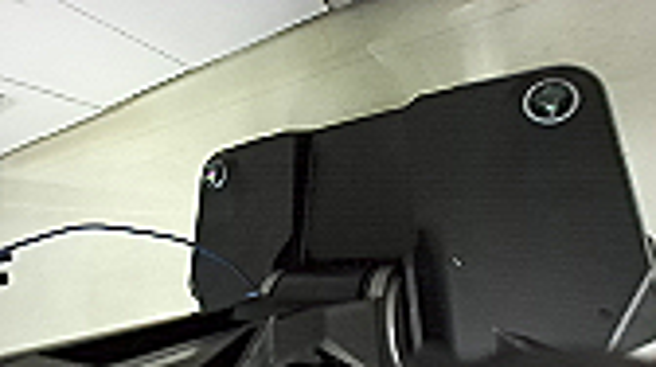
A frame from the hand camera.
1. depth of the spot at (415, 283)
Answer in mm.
398 mm
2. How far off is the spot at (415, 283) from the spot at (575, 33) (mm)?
587 mm
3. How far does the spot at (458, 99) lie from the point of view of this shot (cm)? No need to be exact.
45 cm
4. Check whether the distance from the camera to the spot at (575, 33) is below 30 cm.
No
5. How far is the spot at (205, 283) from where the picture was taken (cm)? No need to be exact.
63 cm
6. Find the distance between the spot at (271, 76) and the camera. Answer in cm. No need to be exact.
98 cm
